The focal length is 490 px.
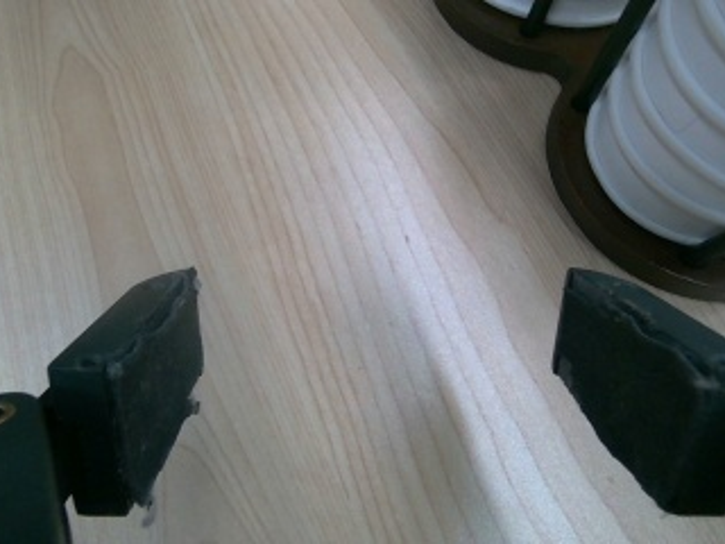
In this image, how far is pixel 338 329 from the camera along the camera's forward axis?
0.162 meters

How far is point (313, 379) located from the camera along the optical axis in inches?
6.14

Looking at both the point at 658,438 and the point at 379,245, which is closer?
the point at 658,438

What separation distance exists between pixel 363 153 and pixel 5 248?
135 mm

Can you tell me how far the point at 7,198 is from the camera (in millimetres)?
178

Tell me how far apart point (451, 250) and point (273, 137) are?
0.264 feet

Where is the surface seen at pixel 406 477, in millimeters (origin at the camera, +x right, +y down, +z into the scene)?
(13, 61, 146)

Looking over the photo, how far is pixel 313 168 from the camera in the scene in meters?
0.183

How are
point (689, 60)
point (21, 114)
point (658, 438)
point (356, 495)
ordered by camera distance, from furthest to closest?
point (21, 114), point (356, 495), point (689, 60), point (658, 438)

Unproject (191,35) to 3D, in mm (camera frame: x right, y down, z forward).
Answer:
(-73, -101, 206)

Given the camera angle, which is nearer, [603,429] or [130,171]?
[603,429]

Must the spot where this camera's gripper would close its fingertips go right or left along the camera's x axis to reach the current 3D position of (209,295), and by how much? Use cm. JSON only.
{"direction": "left", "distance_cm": 5.5}

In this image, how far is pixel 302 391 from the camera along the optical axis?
6.08 inches

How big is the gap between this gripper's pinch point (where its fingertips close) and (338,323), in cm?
5.2

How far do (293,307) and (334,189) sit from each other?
0.047 meters

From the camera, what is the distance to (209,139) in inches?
7.38

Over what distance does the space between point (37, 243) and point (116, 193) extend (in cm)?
3.3

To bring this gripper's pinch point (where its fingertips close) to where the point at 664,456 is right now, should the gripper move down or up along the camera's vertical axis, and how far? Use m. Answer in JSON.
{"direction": "down", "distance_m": 0.020}

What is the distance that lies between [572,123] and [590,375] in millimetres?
118

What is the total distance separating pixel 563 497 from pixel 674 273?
77 mm

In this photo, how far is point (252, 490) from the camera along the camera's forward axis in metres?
0.144

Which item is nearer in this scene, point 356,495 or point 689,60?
point 689,60

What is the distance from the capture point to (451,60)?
202mm

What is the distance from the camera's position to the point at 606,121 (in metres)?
0.161

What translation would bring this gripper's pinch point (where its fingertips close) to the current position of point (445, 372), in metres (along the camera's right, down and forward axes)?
(0.023, 0.025, 0.045)

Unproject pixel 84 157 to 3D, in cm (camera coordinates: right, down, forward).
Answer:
(-10.7, -4.4, 18.4)

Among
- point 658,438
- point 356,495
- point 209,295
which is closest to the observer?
point 658,438
